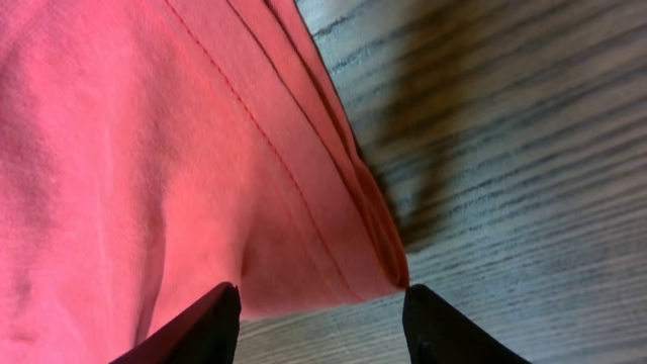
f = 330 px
How should I move, left or right, to get my gripper in line with the red cloth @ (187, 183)?
Left, as far as I can tell.
Still short of the red cloth after the jaws advance 10mm straight ahead? Return a boolean.
True
Tell me the up/down offset of the red cloth relative to the end effector's line of sight in the wrist image.
27mm up.
